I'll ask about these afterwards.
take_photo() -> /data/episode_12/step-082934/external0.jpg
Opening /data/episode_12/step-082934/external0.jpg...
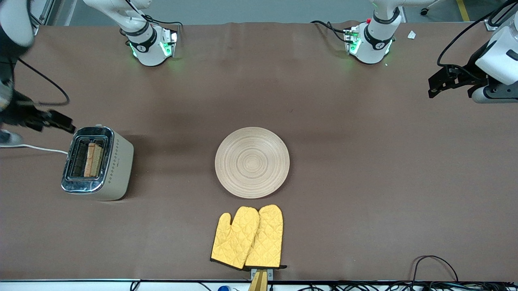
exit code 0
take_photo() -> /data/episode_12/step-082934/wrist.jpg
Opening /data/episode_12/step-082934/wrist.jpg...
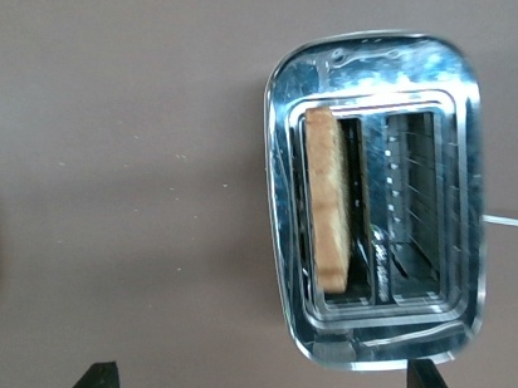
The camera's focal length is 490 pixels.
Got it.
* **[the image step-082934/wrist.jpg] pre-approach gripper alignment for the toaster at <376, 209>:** 0.07 m to the right, then 0.03 m up
